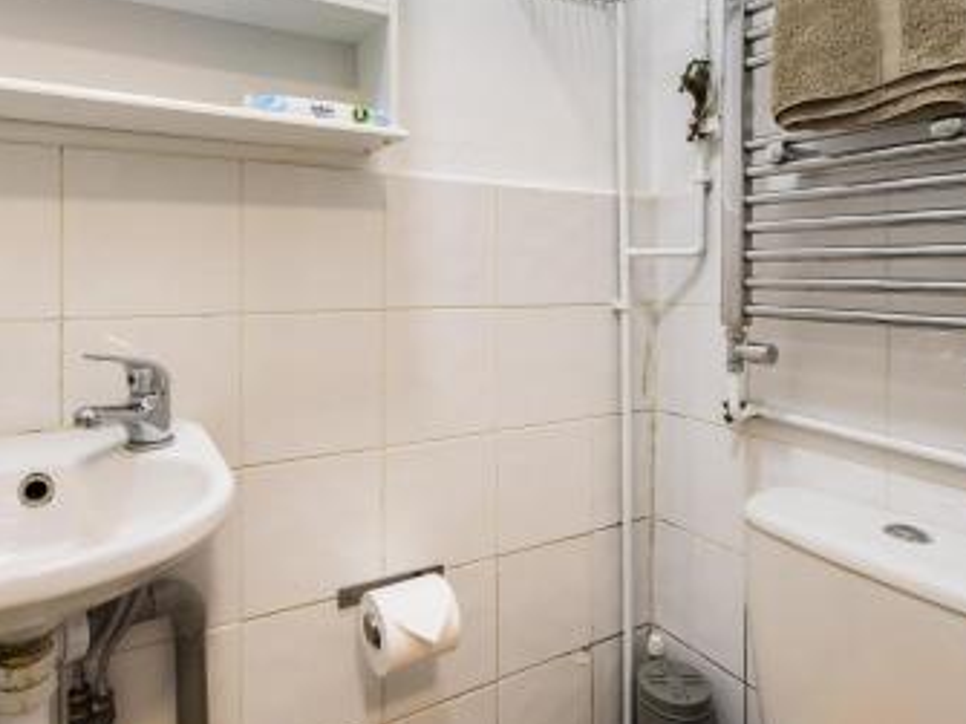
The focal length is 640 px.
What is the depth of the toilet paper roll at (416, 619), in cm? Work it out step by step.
Opposite edges: (360, 640), (460, 605)
True span ≈ 16.4 cm
Span in pixels = √((460 − 360)² + (640 − 605)²) = 106 px
Distance from the camera = focal length × true span ÷ span in pixels = 640 × 16.4 ÷ 106 = 99.0 cm
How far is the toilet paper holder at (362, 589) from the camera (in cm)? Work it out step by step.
Opposite edges: (335, 601), (444, 567)
True span ≈ 18.9 cm
Span in pixels = √((444 − 335)² + (601 − 567)²) = 114 px
Distance from the camera = focal length × true span ÷ span in pixels = 640 × 18.9 ÷ 114 = 106.1 cm
